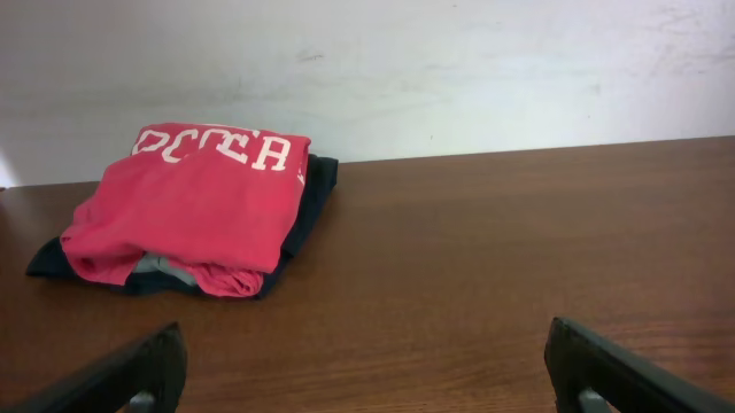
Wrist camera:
<question>Is the red fabric at pixel [195, 204] within 0.2 m of the gripper's fingertips in a straight line? Answer yes or no.</question>
<answer>no</answer>
<question>Would a 0.3 m forward shift leave the gripper's fingertips short of the dark garment at pixel [49, 265]? Answer yes or no.</question>
<answer>no</answer>
<question>When the red fabric at pixel [195, 204] is moved to the dark garment at pixel [49, 265], does it go right or left in the photo?</question>
<answer>left</answer>
